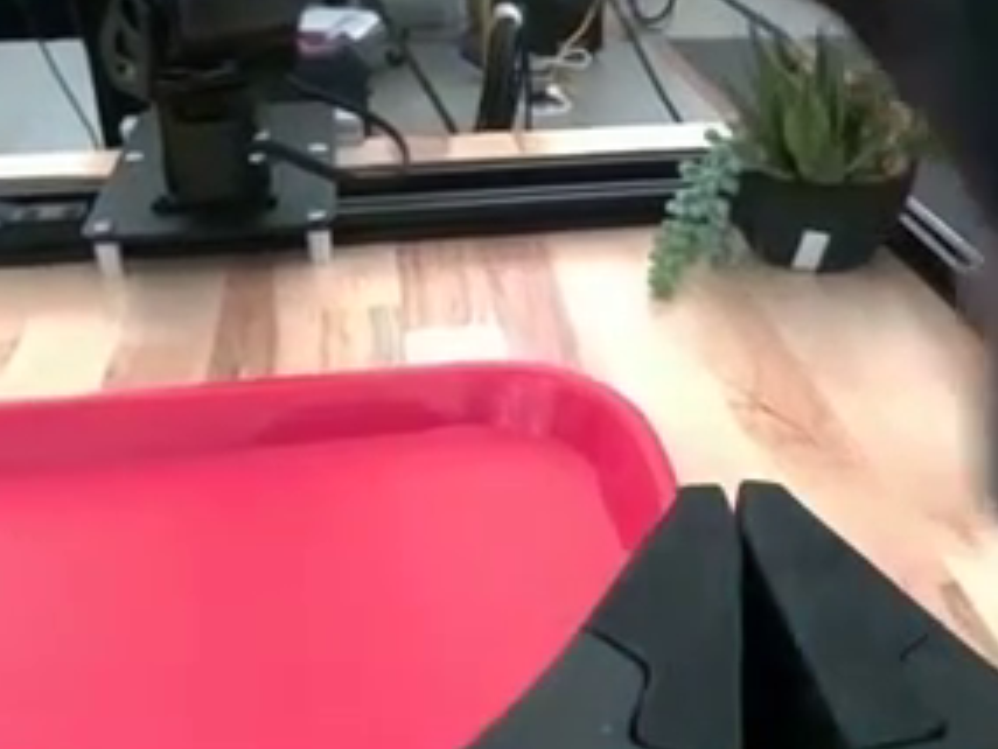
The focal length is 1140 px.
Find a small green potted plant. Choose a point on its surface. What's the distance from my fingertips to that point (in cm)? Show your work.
Where the fingertips would meet: at (707, 542), depth ≈ 10.9 cm
Small green potted plant: at (796, 183), depth ≈ 56.2 cm
Forward = object depth - fingertip depth = 56.2 - 10.9 = 45.3 cm
Right of the fingertips ≈ 8.8 cm
Down from the fingertips ≈ -9.9 cm
Straight-line distance = √(forward² + right² + down²) = √(45.3² + 8.8² + (-9.9)²) = 47.2 cm
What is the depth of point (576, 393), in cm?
44.0
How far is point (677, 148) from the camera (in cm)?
71.3
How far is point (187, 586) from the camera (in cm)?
36.5
